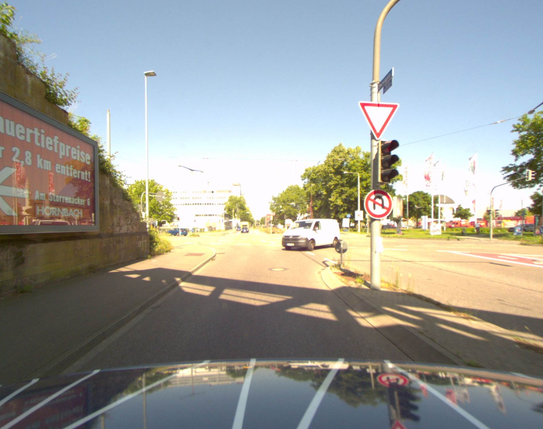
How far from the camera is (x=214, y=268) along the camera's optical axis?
10292mm

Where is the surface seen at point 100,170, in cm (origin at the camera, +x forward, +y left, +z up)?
(828, 559, 143)

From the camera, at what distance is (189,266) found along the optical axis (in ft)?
33.2

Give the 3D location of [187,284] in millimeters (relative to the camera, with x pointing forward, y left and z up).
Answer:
(7429, 2461, -2072)

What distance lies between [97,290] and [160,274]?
94.5 inches

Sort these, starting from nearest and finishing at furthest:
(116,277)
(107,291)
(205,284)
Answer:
1. (107,291)
2. (205,284)
3. (116,277)

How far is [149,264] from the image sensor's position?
10.5 m

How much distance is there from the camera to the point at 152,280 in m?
7.53

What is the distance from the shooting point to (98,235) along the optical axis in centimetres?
792

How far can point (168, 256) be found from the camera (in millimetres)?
13299

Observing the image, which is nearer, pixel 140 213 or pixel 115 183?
pixel 115 183

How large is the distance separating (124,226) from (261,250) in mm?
9463

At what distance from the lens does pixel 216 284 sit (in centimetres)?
745

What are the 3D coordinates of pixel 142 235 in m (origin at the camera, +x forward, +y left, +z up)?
(11.64, 5.96, -0.95)

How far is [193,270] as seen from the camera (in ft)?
30.4

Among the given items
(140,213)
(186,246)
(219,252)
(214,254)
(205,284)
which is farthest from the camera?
(186,246)

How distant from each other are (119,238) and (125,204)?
4.80ft

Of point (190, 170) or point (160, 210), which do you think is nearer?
point (190, 170)

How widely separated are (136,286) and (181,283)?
3.90 ft

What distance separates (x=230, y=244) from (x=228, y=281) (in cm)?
1507

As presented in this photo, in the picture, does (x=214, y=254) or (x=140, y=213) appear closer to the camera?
(x=140, y=213)

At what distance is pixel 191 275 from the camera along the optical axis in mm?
8430

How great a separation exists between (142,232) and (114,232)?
2387 millimetres
